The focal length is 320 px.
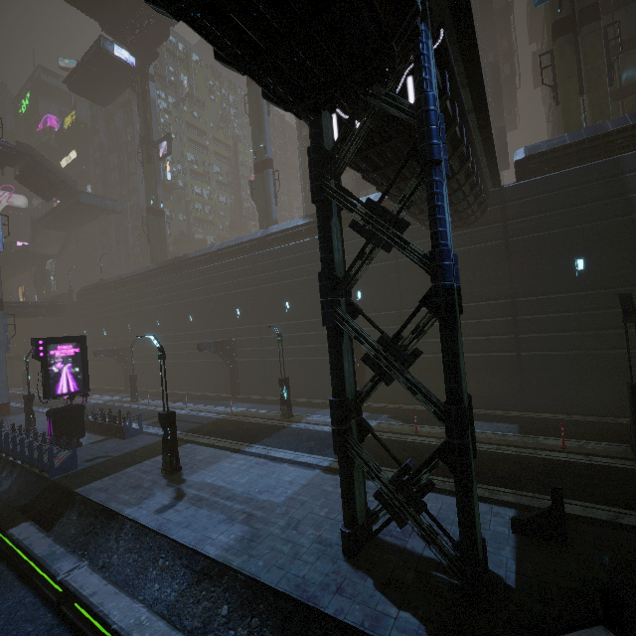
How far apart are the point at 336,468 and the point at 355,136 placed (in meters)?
11.0

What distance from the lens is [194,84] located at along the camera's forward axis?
6106 cm

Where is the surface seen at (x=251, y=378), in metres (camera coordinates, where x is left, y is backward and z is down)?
(5.67, -27.30, 5.16)

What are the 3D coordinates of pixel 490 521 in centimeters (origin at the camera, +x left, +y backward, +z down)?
(-447, -825, 527)

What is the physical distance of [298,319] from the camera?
24734mm

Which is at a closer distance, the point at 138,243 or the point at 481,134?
the point at 481,134

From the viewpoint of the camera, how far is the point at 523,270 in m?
16.6

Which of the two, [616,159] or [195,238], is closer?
[616,159]

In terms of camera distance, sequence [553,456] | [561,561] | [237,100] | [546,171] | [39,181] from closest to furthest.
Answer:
[561,561] < [553,456] < [546,171] < [39,181] < [237,100]

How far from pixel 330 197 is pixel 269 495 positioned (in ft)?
30.8

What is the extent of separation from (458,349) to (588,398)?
46.4 feet

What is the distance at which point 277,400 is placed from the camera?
79.5ft

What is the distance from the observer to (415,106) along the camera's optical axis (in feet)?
20.5

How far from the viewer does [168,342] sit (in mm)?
33719

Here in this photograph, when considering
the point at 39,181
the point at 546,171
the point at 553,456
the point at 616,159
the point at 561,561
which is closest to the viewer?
the point at 561,561

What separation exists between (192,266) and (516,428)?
1160 inches

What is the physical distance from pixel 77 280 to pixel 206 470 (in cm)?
7570

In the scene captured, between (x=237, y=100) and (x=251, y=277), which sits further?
(x=237, y=100)

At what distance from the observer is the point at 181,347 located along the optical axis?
32.2 m

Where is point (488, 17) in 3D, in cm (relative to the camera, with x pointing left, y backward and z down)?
(-1677, -3130, -2959)

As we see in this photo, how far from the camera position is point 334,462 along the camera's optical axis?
12562 mm

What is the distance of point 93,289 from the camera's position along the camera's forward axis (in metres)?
43.0

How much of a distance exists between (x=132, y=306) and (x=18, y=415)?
14.4m
